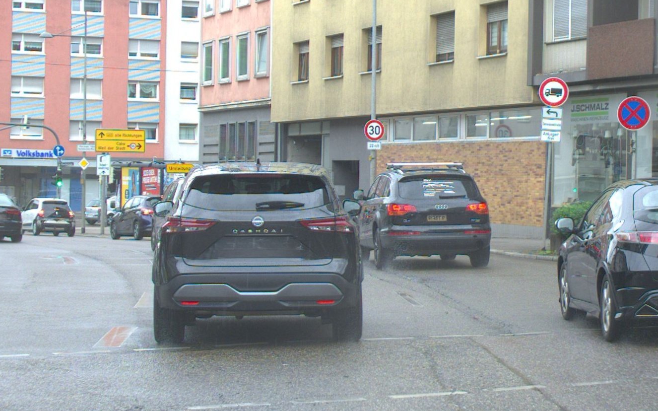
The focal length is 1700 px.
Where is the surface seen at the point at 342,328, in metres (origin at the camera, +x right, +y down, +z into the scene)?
(0.11, 1.01, 14.05)

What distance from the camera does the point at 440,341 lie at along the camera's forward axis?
15.3 meters

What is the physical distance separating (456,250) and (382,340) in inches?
517

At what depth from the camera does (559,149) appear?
42.1m

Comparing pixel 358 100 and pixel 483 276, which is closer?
pixel 483 276

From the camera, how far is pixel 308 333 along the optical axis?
1396 centimetres

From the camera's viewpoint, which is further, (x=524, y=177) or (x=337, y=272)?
(x=524, y=177)

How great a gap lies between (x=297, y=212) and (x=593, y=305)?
402 centimetres

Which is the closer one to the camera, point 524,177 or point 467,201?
point 467,201

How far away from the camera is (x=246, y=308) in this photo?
13.9 metres

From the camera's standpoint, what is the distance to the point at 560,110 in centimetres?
4208

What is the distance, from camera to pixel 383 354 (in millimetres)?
14063

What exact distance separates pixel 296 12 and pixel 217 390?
48.8 metres

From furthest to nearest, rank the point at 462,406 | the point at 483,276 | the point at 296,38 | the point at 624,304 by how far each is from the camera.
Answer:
the point at 296,38 → the point at 483,276 → the point at 624,304 → the point at 462,406

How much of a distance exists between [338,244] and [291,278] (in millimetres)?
472

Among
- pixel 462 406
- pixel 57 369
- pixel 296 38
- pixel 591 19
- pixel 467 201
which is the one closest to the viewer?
pixel 462 406

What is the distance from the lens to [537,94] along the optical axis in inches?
1665

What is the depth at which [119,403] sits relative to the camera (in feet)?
36.6

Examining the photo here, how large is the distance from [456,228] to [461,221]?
0.96ft

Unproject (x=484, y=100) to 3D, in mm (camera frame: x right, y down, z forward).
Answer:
(4140, -2775, 45109)

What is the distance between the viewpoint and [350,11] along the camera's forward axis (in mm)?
54936

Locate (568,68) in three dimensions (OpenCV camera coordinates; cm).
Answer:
(581, -330, 4104)

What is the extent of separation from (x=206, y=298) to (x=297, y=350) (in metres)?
0.98
